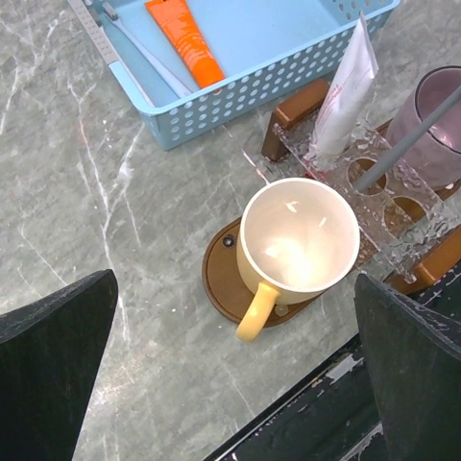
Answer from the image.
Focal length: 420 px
Please report the distance between the fingertips and the orange tube. (Unit: m) Roughly is fine.
Answer: roughly 0.40 m
Give the depth of the toothbrush at (x=175, y=81) relative to the camera. (Unit: m) Roughly is fine.
Answer: It's roughly 0.45 m from the lens.
Along the approach vector, what's the offset from the TCP to the mug at (x=299, y=234)? (Unit: m) Roughly is fine.
Answer: 0.14 m in the pointing direction.
Where does the light-blue basket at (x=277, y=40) sit laterally compared with the fingertips? (Unit: m) Roughly is fine.
Answer: That's 0.03 m to the right.
Going 0.23 m along the direction the fingers point: short of the light-blue basket still? Answer yes or no.
Answer: yes
How far should you strafe to line up with the toothbrush at (x=175, y=81)? (Unit: m) Roughly is fine.
Answer: Best guess: 0.08 m to the left.
